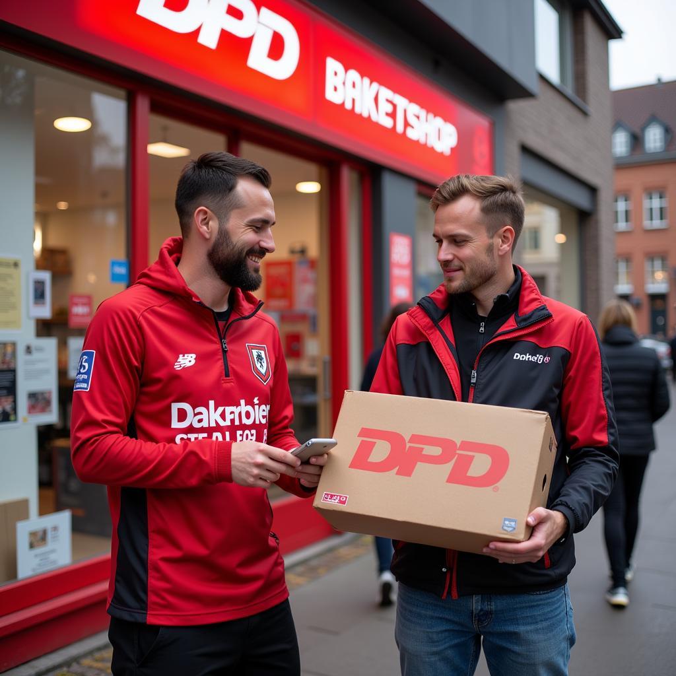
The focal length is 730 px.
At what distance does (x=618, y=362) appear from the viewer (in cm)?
504

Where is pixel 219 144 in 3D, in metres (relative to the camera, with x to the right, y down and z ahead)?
(-0.88, -1.44, 5.46)

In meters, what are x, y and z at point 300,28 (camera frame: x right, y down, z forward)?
(-0.29, -2.37, 5.62)

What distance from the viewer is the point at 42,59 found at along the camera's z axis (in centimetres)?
395

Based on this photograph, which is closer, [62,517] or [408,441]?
[408,441]

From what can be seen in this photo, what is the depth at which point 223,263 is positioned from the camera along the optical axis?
7.14ft

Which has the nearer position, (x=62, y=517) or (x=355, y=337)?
(x=62, y=517)

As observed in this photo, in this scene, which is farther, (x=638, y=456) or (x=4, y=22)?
(x=638, y=456)

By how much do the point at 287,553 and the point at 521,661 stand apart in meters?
3.93

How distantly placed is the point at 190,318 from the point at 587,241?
12644 millimetres

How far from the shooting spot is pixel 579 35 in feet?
40.7

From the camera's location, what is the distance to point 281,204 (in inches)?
244

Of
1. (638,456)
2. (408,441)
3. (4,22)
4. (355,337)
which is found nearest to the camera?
(408,441)

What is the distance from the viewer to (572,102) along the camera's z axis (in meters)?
11.8

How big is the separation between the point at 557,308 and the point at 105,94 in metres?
3.43

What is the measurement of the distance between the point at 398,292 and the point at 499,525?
5.52 metres

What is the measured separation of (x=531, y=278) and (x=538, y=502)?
2.48ft

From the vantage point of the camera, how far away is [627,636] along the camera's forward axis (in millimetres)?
4289

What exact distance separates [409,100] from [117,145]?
3.46 metres

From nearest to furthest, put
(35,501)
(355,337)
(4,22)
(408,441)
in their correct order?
(408,441)
(4,22)
(35,501)
(355,337)

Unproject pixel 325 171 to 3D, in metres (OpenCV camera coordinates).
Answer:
(-0.11, -1.49, 6.54)

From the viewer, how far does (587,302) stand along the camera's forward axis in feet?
43.8

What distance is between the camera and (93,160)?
190 inches
